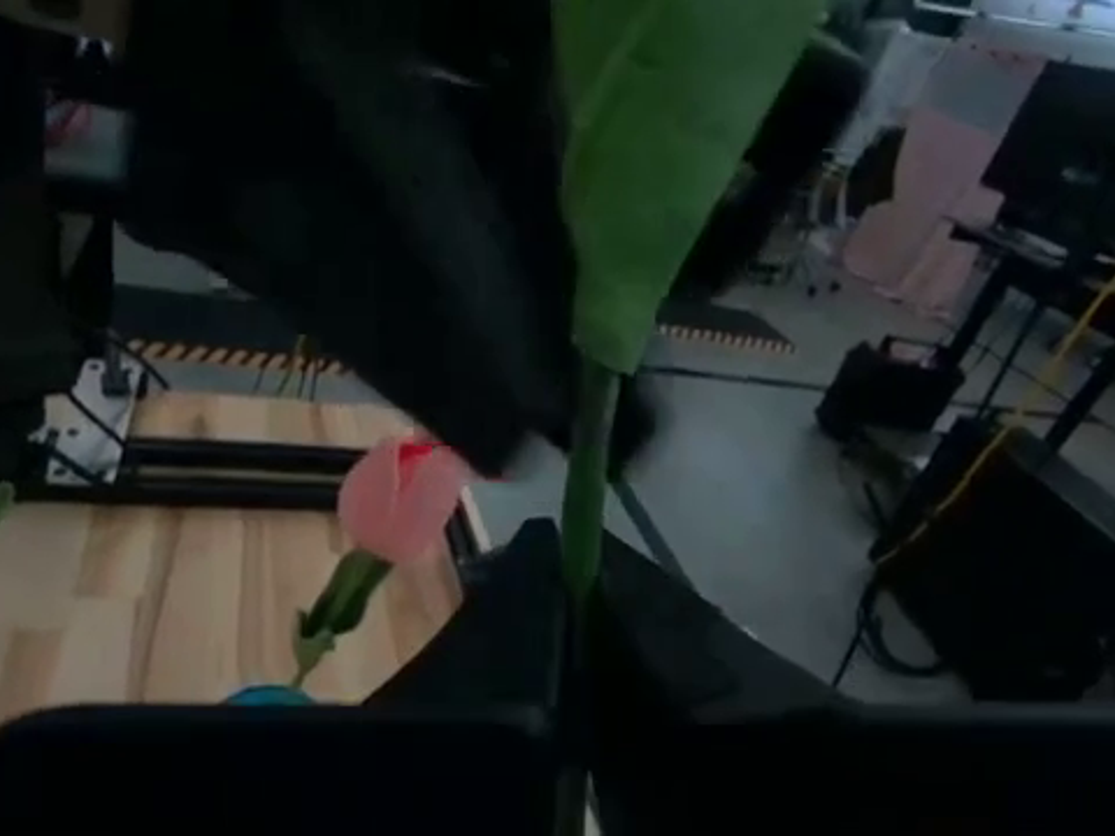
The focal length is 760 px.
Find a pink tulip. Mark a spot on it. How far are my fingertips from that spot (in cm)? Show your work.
Where the fingertips would meet: pixel (568, 550), depth ≈ 10.9 cm
Pink tulip: pixel (407, 477), depth ≈ 21.0 cm
Ahead = object depth - fingertip depth = 21.0 - 10.9 = 10.1 cm
Right of the fingertips ≈ -3.5 cm
Down from the fingertips ≈ -0.3 cm
Distance = sqrt(ahead^2 + right^2 + down^2) = sqrt(10.1^2 + (-3.5)^2 + (-0.3)^2) = 10.7 cm
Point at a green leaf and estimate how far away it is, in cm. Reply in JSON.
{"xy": [677, 66], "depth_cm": 7.4}
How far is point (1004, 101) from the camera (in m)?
3.876
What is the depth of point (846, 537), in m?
2.371
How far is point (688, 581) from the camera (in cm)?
200.4
